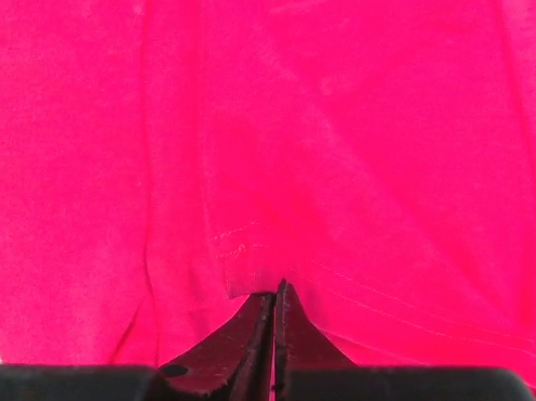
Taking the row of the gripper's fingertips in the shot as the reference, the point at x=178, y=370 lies below it.
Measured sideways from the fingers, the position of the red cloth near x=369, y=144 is 1.3 inches to the right.
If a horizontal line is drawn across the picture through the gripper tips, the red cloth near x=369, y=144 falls above it.
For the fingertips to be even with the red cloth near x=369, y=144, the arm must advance 1.6 inches.
